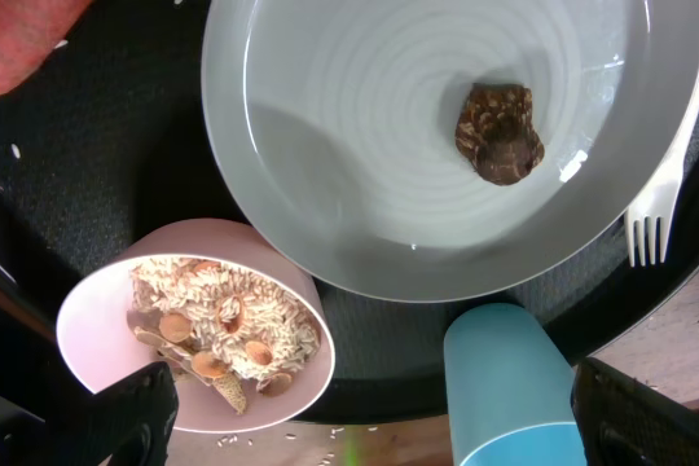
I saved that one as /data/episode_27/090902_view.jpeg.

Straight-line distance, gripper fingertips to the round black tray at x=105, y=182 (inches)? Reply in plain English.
It's 6.3 inches.
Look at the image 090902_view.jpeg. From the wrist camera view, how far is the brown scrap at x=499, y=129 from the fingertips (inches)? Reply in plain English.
Close to 4.3 inches.
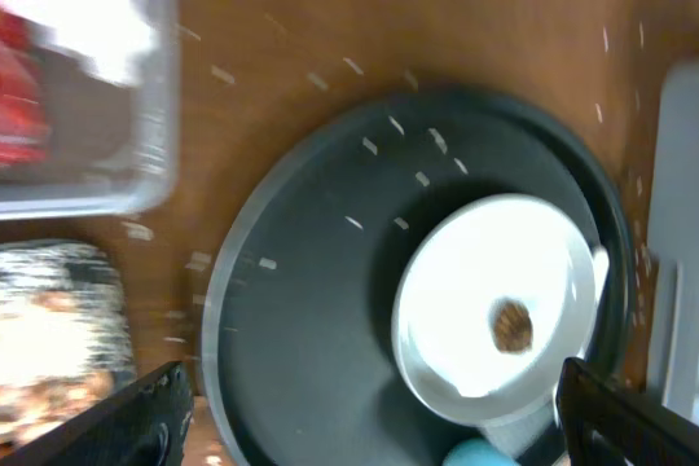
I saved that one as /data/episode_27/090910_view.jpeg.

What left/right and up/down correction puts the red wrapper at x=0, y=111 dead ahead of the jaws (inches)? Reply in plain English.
The move is 8.1 inches to the left and 1.3 inches up.
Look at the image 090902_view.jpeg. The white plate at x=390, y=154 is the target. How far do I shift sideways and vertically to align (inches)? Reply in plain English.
Jog 0.2 inches to the right and 0.9 inches up.
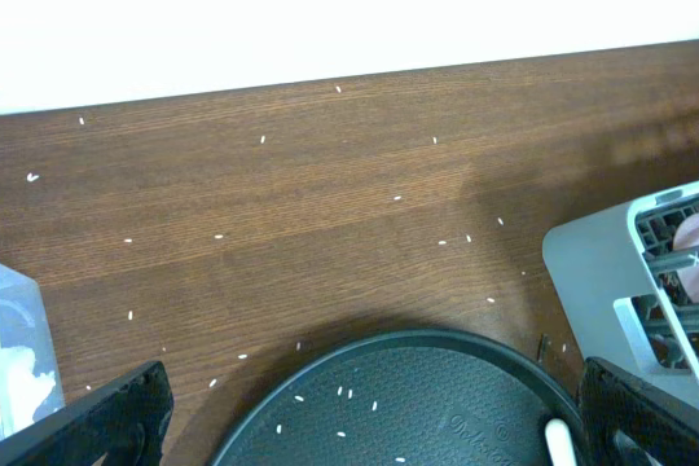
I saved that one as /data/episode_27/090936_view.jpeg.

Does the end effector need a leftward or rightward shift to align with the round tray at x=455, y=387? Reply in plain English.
My answer: right.
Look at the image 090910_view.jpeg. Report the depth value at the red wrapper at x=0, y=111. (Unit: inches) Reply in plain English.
It's about 9.0 inches away.
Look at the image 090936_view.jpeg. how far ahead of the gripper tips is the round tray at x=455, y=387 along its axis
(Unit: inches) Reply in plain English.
Roughly 7.5 inches.
